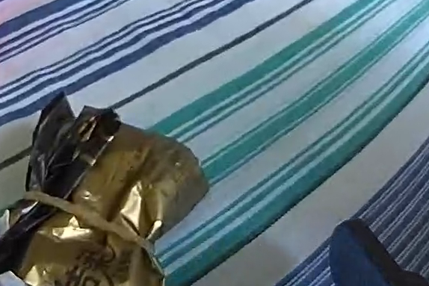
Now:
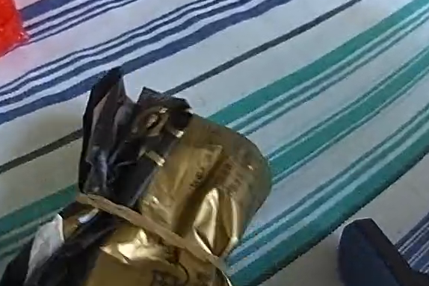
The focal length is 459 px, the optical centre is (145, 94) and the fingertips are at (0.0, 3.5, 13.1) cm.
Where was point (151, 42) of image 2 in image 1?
[102, 59]
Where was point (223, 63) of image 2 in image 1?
[169, 74]
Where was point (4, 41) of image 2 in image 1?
out of view
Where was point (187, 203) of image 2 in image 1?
[117, 195]
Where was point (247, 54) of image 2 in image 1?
[191, 64]
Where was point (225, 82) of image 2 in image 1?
[171, 91]
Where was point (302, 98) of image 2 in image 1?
[244, 101]
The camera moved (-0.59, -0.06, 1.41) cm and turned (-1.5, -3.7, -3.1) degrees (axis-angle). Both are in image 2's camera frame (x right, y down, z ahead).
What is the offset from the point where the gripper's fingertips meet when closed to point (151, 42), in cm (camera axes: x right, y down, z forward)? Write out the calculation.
Same point in image 1: (102, 59)
Lens distortion: small
Corrected for the turn = (102, 59) rotated by (1.5, 3.7, 3.1) degrees = (134, 46)
Disparity in x = 134 - 151 = -17 px
Pixels from centre = 134 - 145 = -11 px
Depth = (focal length * move right - pixels from centre * move ahead) / disparity = (459 * (-0.59) - (-11) * 1.41) / (-17) = (-270.81 - (-15.51)) / (-17) = -255.3 / (-17) = 15.0 cm
Right of the camera = (x - centre x) * depth / focal length = (151 - 145) * 15.0 / 459 = 0.2 cm
Down from the camera = (y - centre y) * depth / focal length = (42 - 94) * 15.0 / 459 = -1.7 cm
From the fingertips = (right, down, depth) - fingertips = (0.2, -1.7, 15.0) - (0.0, 3.5, 13.1) = (0.2, -5.2, 1.9) cm
If I closed now, would that point be between the fingertips? no
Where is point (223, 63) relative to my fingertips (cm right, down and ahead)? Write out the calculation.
Same point in image 1: (169, 74)
Lens distortion: small
Corrected for the turn = (169, 74) rotated by (1.5, 3.7, 3.1) degrees = (200, 64)
Disparity in x = 200 - 223 = -23 px
Pixels from centre = 200 - 145 = 55 px
Depth = (focal length * move right - pixels from centre * move ahead) / disparity = (459 * (-0.59) - 55 * 1.41) / (-23) = (-270.81 - 77.55) / (-23) = -348.36 / (-23) = 15.1 cm
Right of the camera = (x - centre x) * depth / focal length = (223 - 145) * 15.1 / 459 = 2.6 cm
Down from the camera = (y - centre y) * depth / focal length = (63 - 94) * 15.1 / 459 = -1.0 cm
From the fingertips = (right, down, depth) - fingertips = (2.6, -1.0, 15.1) - (0.0, 3.5, 13.1) = (2.6, -4.5, 2.0) cm
If I closed now, would that point be between the fingertips? no
